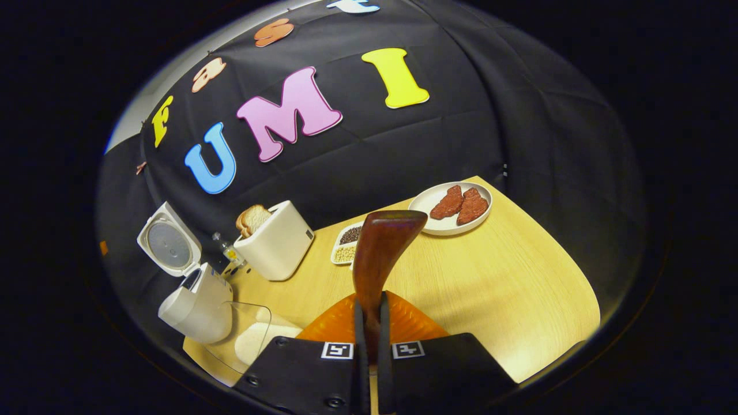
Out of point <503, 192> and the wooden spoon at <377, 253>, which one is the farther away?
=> point <503, 192>
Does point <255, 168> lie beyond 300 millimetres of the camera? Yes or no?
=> yes
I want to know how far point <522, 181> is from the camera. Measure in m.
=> 0.515 metres
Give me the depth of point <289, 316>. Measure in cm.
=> 30.9 centimetres
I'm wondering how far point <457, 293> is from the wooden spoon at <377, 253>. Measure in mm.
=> 210 millimetres
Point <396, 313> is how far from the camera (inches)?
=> 4.0 inches
